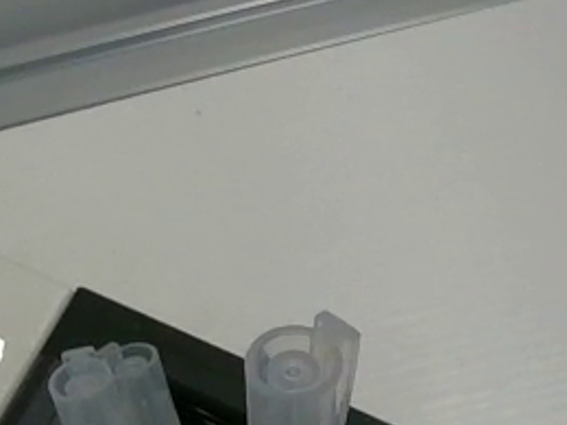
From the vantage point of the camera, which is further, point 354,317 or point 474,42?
point 474,42

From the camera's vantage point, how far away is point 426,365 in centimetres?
29.4

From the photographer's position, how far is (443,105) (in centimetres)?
34.2

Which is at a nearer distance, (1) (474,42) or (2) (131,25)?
(1) (474,42)

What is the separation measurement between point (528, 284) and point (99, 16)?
22.8cm

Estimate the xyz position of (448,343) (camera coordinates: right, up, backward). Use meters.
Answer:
(0.058, -0.046, -0.297)

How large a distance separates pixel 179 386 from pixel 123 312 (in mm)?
21

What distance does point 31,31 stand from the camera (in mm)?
402

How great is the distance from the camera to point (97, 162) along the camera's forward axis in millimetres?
341

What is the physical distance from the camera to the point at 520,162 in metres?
0.33

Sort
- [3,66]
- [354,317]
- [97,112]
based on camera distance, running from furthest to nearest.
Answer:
1. [3,66]
2. [97,112]
3. [354,317]

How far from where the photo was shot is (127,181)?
0.34 metres

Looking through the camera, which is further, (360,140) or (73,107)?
(73,107)

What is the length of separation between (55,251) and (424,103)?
0.500 ft

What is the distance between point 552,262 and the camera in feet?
1.01

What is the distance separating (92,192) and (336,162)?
0.309 feet

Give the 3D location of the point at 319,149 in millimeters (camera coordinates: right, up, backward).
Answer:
(14, 23, -337)

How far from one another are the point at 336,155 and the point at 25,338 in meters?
0.18

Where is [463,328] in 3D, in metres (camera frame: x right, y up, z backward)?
(0.064, -0.041, -0.299)

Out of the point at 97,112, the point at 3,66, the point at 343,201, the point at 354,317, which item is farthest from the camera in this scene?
the point at 3,66

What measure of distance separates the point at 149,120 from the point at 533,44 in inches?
6.14

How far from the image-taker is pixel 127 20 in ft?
1.29

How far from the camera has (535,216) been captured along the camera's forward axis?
31.7cm
